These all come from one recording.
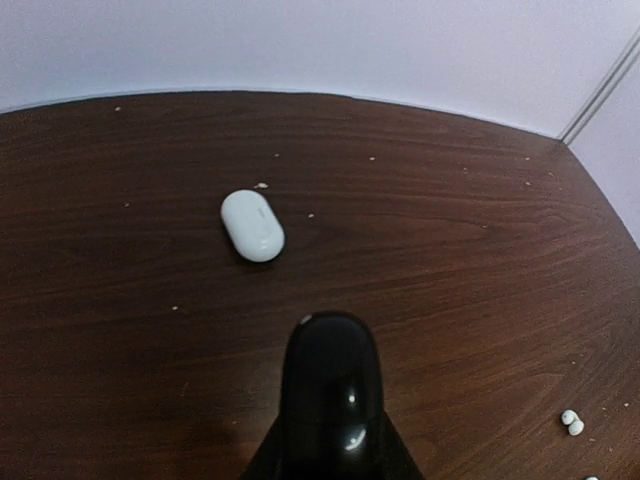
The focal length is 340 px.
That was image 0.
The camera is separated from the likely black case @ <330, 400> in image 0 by 6.7 cm.
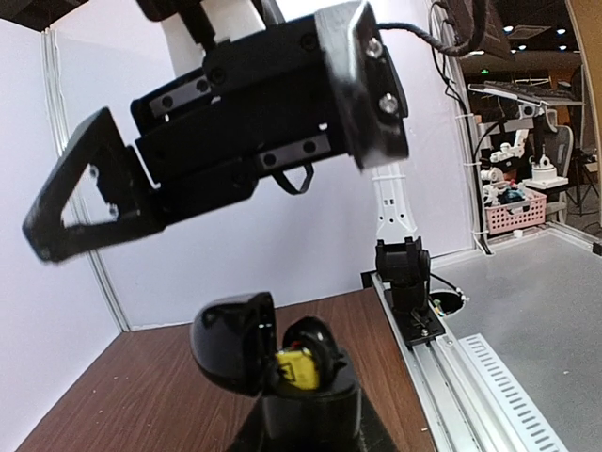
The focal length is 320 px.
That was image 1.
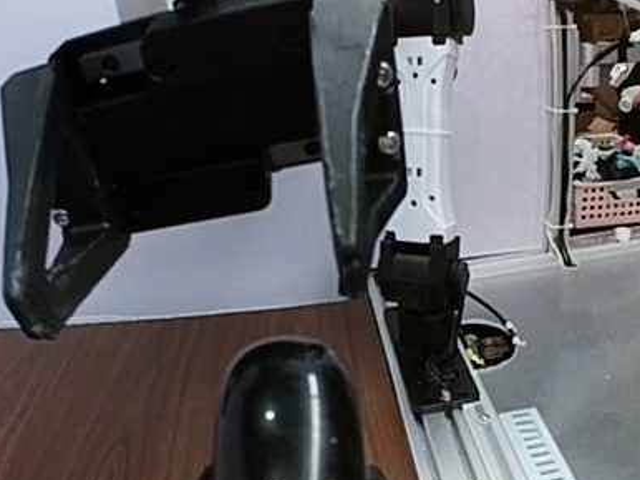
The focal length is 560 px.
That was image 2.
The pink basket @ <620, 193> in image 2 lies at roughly 82.9 cm from the camera.
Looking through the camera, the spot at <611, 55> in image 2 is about 68.2 cm away.
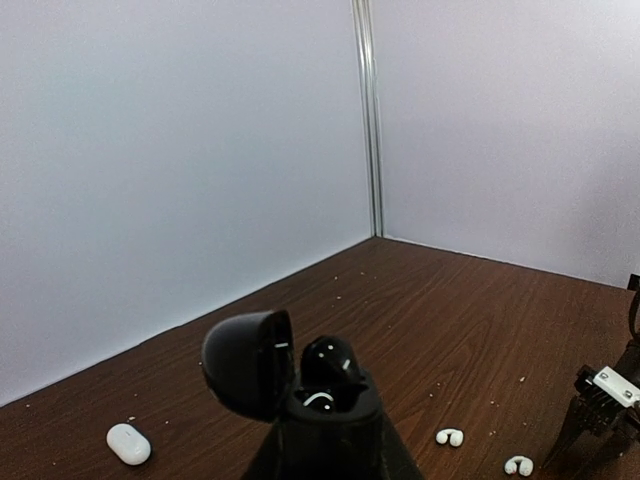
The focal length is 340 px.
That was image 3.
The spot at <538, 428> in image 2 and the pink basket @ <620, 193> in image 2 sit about 52.1 cm from each other.
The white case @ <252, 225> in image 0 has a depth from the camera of 25.2 cm.
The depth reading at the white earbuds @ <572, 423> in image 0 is 23.9 cm.
